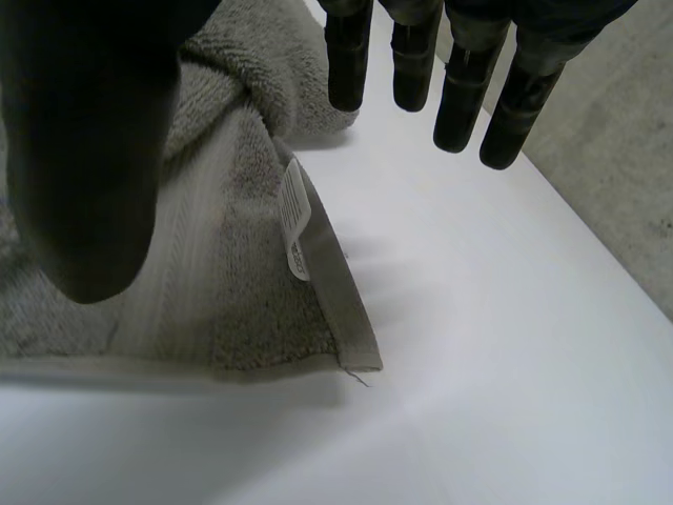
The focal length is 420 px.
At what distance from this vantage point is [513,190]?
0.538 meters

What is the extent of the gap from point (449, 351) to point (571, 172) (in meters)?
0.516

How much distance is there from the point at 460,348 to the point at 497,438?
0.183ft

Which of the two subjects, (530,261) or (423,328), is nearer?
(423,328)

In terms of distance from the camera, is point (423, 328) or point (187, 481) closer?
point (187, 481)

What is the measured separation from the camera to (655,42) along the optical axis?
55.3 centimetres

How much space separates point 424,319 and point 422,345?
23 millimetres

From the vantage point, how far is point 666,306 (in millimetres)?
565

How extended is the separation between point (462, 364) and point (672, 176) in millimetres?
505

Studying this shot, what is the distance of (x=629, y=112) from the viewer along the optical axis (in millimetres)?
580

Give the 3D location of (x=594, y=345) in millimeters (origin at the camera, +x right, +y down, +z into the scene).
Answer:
(238, 88, 373)

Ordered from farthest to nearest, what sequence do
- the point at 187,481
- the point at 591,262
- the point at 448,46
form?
the point at 448,46 > the point at 591,262 > the point at 187,481

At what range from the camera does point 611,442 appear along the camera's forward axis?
293 mm

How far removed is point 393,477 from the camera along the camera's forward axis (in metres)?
0.191

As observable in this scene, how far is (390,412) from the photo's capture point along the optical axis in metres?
0.211

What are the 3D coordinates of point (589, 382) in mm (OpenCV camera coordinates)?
(204, 106, 326)

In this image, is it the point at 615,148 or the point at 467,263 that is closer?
the point at 467,263

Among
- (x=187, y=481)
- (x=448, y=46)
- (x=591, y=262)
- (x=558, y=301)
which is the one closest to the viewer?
(x=187, y=481)

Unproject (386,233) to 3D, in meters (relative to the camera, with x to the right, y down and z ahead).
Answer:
(0.041, -0.012, 0.319)

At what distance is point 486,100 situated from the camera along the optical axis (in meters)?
0.726

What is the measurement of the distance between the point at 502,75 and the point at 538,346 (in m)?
0.554

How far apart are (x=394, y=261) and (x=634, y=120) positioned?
1.655ft

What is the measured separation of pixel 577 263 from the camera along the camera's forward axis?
0.502 m
